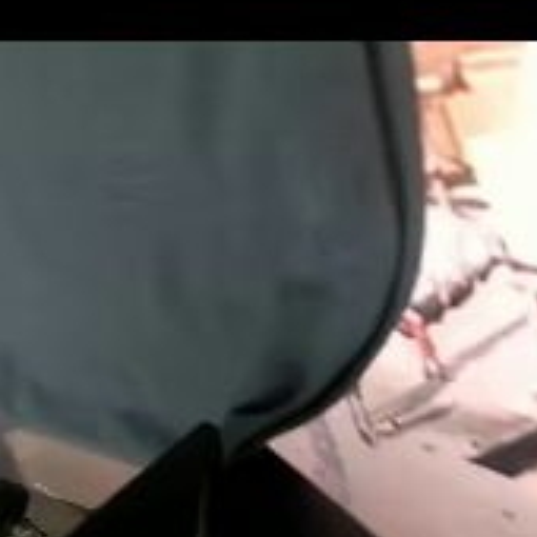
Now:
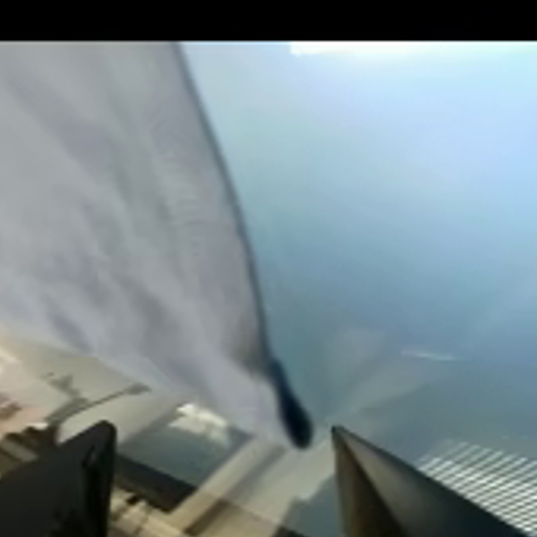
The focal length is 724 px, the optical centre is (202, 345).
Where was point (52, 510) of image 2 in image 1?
on the gripper
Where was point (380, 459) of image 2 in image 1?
on the gripper
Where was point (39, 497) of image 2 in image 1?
on the gripper
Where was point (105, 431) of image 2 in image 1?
on the gripper
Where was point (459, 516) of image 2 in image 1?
on the gripper
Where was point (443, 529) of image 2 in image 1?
on the gripper
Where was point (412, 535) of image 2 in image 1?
on the gripper
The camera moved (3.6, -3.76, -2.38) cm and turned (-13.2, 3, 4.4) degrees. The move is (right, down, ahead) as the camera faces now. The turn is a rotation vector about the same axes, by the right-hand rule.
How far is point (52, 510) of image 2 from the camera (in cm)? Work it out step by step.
Match in image 1: it moves with the camera, so can't triangulate
Depth by eye ≈ 14.5 cm
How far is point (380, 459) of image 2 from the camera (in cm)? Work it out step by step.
Match in image 1: it moves with the camera, so can't triangulate
Depth by eye ≈ 17.0 cm
